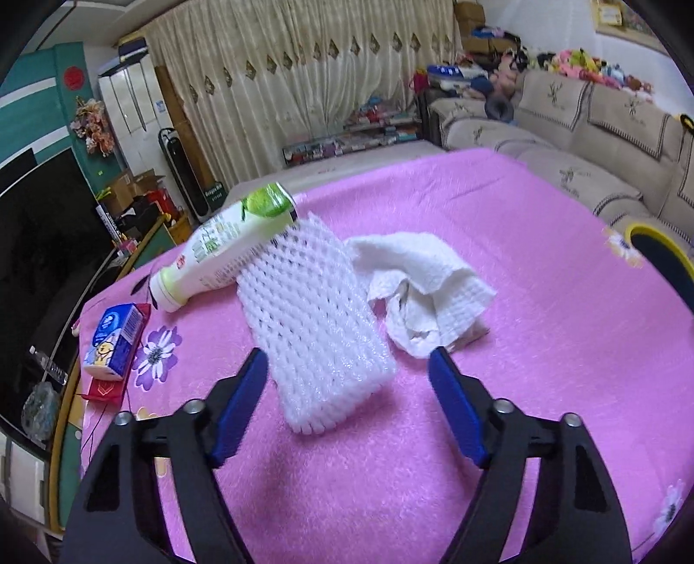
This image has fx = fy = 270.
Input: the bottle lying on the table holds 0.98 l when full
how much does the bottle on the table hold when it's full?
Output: 0.98 l
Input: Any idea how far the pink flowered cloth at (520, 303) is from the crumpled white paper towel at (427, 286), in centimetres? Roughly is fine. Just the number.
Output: 7
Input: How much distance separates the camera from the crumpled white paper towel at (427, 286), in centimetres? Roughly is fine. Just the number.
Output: 15
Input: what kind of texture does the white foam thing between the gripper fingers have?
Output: a net-like mesh
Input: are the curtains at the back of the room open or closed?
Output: closed
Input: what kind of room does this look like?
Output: it looks like a cluttered living room with a sofa and a tv.
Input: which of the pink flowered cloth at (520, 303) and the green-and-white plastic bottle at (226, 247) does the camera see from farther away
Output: green-and-white plastic bottle
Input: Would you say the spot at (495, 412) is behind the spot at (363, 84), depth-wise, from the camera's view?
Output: No
